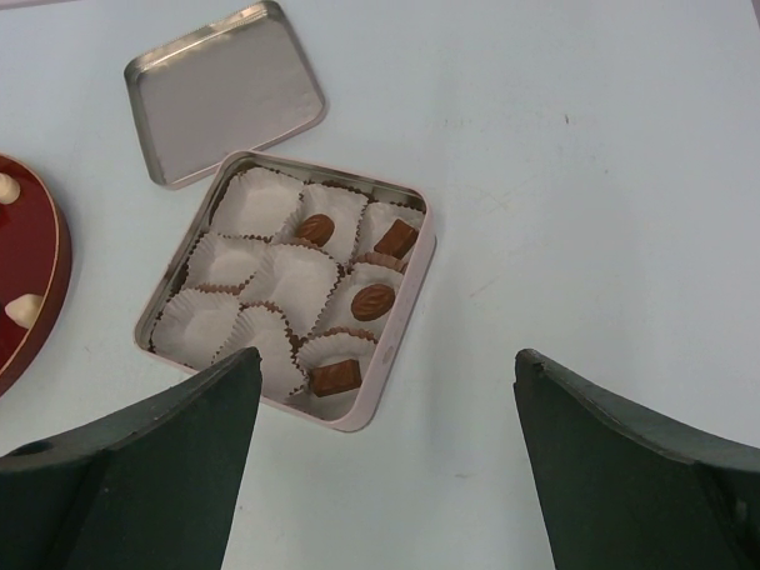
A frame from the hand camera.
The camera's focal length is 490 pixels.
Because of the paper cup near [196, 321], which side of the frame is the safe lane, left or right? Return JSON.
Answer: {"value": "right"}
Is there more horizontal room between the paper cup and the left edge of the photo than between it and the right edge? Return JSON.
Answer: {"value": "no"}
